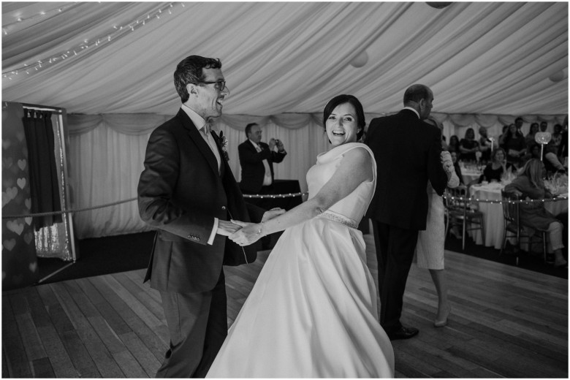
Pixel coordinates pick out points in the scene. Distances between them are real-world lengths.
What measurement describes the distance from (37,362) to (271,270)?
78.3 inches

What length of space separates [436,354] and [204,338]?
1.74 meters

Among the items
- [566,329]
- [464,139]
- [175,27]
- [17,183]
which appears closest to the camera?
[566,329]

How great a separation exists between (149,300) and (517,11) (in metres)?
4.77

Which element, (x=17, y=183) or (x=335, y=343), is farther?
(x=17, y=183)

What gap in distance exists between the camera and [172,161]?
6.06 feet

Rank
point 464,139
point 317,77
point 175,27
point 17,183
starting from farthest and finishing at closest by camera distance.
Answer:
point 464,139, point 317,77, point 17,183, point 175,27

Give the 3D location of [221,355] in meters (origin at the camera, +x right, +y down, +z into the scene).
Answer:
(-0.25, 0.66, 1.96)

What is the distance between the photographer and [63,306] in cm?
427

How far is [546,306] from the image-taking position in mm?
4020

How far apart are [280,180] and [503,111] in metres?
6.01

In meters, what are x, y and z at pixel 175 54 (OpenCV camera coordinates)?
(-1.06, -1.30, 4.74)

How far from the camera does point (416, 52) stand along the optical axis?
6.20 m

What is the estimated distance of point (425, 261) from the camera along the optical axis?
3482 mm

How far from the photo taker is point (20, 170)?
16.8 feet

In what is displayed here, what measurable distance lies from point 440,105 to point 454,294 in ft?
20.3

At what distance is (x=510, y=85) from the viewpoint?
8.51 m

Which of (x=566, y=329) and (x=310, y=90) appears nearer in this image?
(x=566, y=329)

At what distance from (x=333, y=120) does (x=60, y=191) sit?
480 centimetres

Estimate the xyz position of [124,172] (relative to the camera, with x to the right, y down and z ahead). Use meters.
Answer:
(-2.65, -0.28, 8.16)

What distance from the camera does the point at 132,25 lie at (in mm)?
3625

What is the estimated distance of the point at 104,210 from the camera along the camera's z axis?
26.2ft

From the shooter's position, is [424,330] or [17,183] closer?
[424,330]
